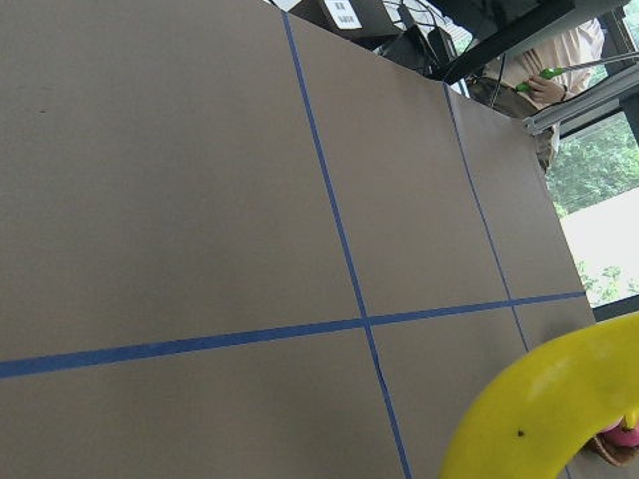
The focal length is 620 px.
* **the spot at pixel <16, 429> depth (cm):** 37.2
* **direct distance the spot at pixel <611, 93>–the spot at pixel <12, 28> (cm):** 115.3
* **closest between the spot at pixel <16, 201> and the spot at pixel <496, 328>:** spot at pixel <16, 201>
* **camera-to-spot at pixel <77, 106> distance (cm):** 48.7
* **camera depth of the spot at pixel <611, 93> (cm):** 125.2
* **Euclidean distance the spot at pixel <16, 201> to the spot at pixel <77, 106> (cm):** 10.1
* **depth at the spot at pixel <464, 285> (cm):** 87.1
